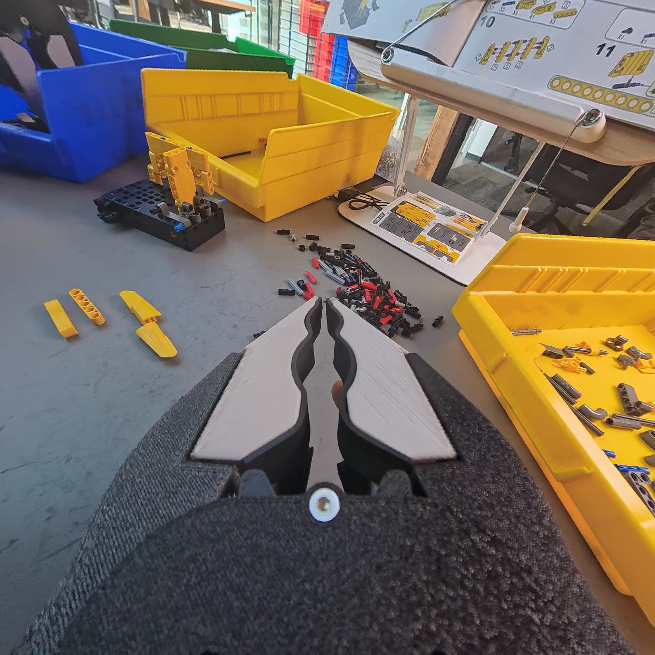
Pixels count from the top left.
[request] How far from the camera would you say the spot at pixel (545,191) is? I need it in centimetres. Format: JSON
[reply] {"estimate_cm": 177.9}
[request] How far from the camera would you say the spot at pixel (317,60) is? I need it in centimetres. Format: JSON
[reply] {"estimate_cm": 416.4}
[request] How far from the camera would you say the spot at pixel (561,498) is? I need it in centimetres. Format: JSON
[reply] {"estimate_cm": 17.8}
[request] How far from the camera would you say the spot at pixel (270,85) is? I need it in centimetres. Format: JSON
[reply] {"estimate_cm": 44.9}
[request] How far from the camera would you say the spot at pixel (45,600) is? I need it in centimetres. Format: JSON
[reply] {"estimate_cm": 11.8}
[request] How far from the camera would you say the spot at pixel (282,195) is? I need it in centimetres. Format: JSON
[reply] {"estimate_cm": 32.9}
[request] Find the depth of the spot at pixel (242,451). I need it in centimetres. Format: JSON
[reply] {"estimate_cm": 6.5}
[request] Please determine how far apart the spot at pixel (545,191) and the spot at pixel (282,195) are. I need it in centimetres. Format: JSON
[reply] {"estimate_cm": 218.4}
